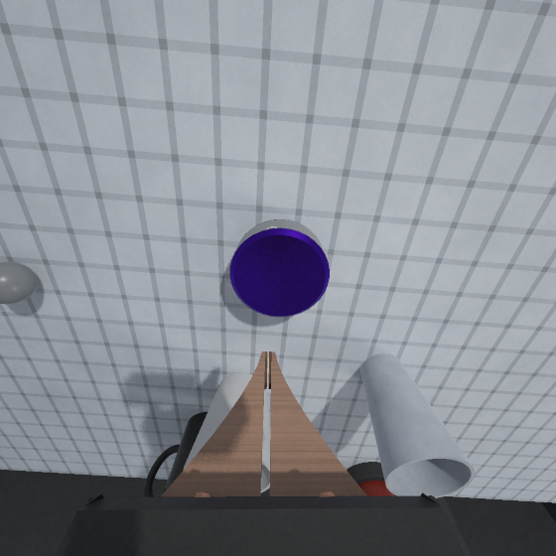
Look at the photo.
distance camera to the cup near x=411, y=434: 20.5 centimetres
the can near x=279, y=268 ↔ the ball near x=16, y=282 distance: 23.7 centimetres
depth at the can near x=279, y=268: 20.4 centimetres
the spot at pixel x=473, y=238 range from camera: 22.6 centimetres
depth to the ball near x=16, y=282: 22.4 centimetres
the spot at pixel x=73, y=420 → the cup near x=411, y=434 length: 44.7 centimetres
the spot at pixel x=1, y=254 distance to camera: 24.2 centimetres
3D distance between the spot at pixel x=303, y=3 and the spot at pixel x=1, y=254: 33.2 centimetres
